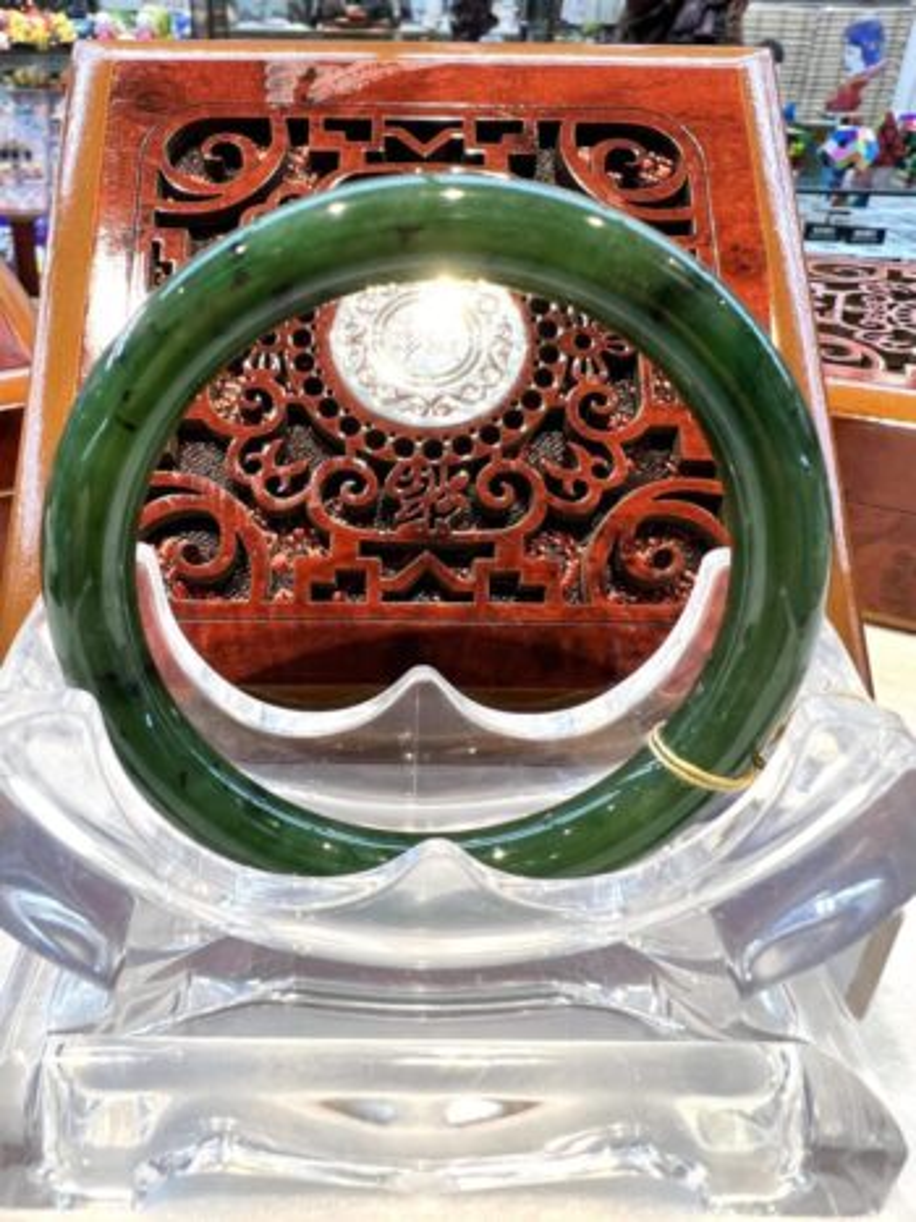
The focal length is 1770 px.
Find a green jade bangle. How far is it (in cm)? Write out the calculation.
Location: (391, 255)
Edges: (45, 522), (823, 482)
Size in pixels = sqrt((823 - 45)^2 + (522 - 482)^2) = 779 px
Physical size: about 7.5 cm
Distance = focal length * physical size / size in pixels = 1770 * 7.5 / 779 = 17.0 cm
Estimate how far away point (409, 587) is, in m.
0.223
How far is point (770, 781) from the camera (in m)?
0.175
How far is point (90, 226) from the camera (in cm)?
22.7
